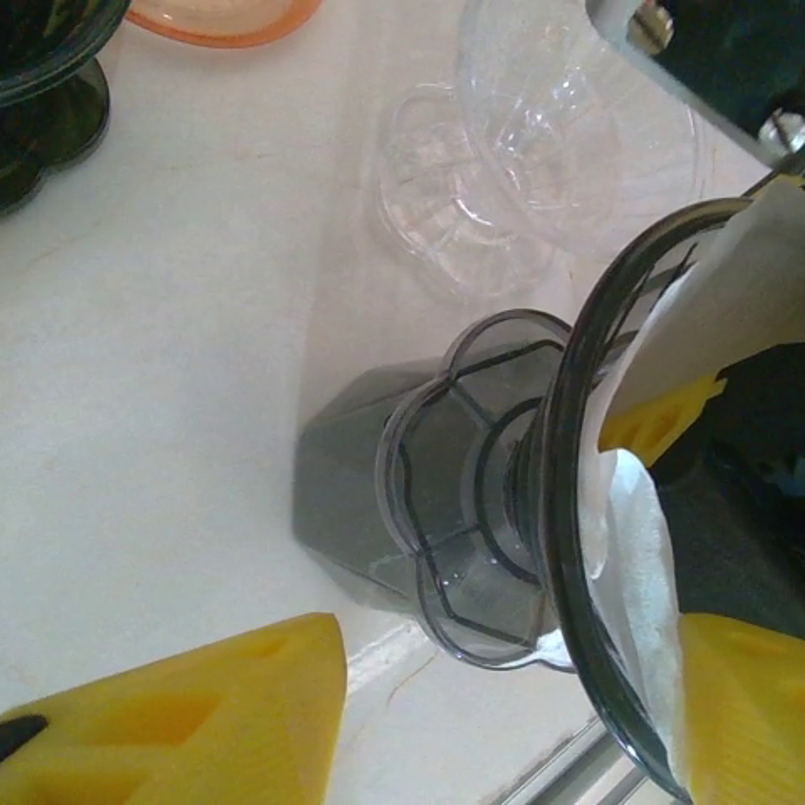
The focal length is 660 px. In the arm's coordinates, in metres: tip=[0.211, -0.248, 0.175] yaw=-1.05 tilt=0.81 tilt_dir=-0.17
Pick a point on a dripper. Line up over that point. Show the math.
Dripper: pixel (572, 453)
Where the gripper would land: (510, 647)
Error right in the picture ≈ 0.002 m
Error up in the picture ≈ 0.027 m
Picture right, in the arm's axes = (cos(yaw), sin(yaw)) = (cos(-1.05), sin(-1.05)) = (0.498, -0.867)
Picture up, in the arm's axes = (-sin(yaw), cos(yaw)) = (0.867, 0.498)
Move = error right × picture right + error up × picture up = 0.002 × (0.498, -0.867) + 0.027 × (0.867, 0.498) = (0.024, 0.012) m
Goal = tip + move = (0.211, -0.248) + (0.024, 0.012) = (0.235, -0.236) m
Distance to move = √(0.024² + 0.012²) = 0.027 m
Lined up before moving (within 0.02 m)? 0.027 ≥ 0.02, so no
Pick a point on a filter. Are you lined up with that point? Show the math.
Filter: pixel (767, 277)
Where the gripper would land: (510, 647)
Error right in the picture ≈ 0.036 m
Error up in the picture ≈ 0.055 m
Picture right, in the arm's axes = (cos(yaw), sin(yaw)) = (cos(-1.05), sin(-1.05)) = (0.498, -0.867)
Picture up, in the arm's axes = (-sin(yaw), cos(yaw)) = (0.867, 0.498)
Move = error right × picture right + error up × picture up = 0.036 × (0.498, -0.867) + 0.055 × (0.867, 0.498) = (0.066, -0.004) m
Goal = tip + move = (0.211, -0.248) + (0.066, -0.004) = (0.277, -0.252) m
Distance to move = √(0.066² + (-0.004)²) = 0.066 m
Lined up (within 0.02 m)? 0.066 ≥ 0.02, so no
